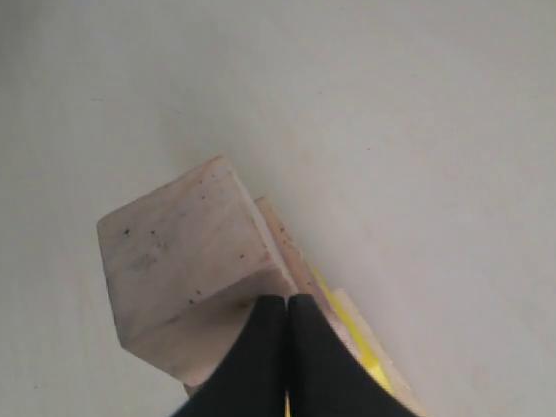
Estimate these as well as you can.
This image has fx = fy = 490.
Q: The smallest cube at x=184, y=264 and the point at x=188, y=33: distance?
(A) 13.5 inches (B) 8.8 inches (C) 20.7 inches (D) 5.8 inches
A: (C) 20.7 inches
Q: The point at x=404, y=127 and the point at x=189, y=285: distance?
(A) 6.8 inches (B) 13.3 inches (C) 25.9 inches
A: (B) 13.3 inches
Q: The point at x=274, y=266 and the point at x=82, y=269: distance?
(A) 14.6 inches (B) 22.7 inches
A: (A) 14.6 inches
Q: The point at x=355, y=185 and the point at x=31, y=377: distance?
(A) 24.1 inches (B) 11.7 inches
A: (B) 11.7 inches
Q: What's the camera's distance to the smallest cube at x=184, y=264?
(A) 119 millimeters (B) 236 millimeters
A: (A) 119 millimeters
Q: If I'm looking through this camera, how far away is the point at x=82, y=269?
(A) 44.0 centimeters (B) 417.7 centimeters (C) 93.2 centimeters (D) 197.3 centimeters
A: (A) 44.0 centimeters
